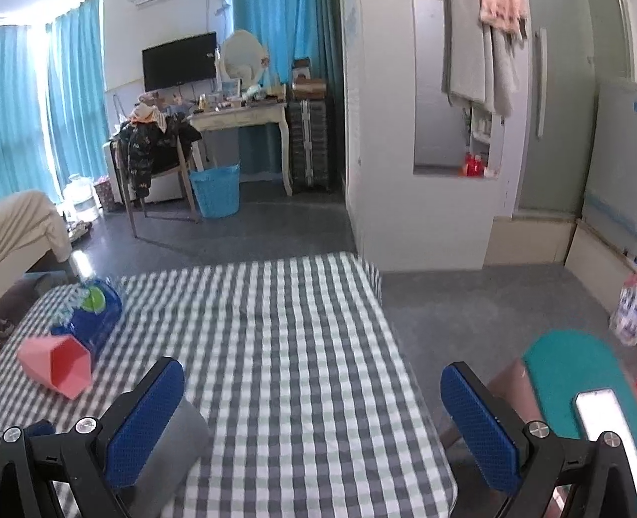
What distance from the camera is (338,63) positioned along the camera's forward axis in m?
2.11

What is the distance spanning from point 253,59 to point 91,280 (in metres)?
2.44

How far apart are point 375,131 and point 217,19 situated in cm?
212.0

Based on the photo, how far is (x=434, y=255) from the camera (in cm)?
131.0

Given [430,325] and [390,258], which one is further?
[390,258]

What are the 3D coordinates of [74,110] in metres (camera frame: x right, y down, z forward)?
(-2.660, -1.672, 2.309)

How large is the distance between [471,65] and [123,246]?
211.4cm

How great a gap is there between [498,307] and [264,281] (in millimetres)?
1094

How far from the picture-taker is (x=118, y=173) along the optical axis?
225.4cm

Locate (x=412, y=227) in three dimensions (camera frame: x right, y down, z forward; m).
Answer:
(0.390, -0.131, 1.235)

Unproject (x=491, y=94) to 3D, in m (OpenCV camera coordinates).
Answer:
(0.634, -0.611, 0.888)

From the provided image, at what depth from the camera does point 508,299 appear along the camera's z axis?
45.43 inches

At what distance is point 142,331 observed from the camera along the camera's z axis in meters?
0.34

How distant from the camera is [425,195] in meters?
1.16

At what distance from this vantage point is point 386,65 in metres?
0.92

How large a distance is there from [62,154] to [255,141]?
244.7cm

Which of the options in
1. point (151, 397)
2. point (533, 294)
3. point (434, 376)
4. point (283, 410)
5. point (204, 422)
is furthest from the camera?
point (533, 294)

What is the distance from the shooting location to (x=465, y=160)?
1.11 m

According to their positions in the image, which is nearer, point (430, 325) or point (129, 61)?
point (430, 325)

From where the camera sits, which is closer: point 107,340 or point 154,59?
point 107,340

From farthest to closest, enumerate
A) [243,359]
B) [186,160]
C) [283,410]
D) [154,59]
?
1. [154,59]
2. [186,160]
3. [243,359]
4. [283,410]

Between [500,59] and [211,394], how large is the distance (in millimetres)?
1292

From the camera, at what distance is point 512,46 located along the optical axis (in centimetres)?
81.0
